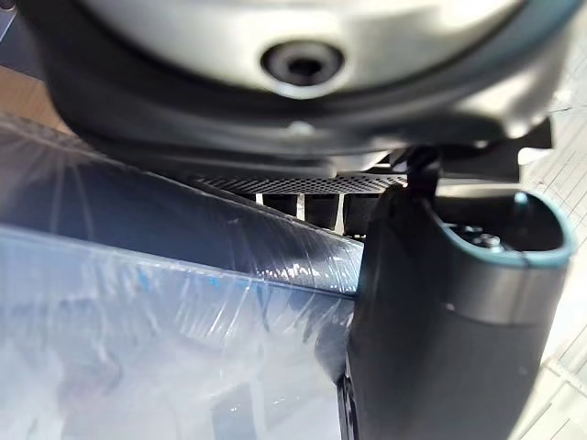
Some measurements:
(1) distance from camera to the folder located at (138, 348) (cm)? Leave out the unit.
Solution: 6.4
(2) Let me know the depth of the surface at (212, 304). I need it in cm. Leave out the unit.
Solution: 6.6
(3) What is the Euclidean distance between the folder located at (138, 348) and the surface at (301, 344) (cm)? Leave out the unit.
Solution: 4.3
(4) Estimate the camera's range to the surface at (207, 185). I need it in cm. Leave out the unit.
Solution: 9.0
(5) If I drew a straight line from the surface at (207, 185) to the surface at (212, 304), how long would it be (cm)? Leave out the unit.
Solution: 4.2
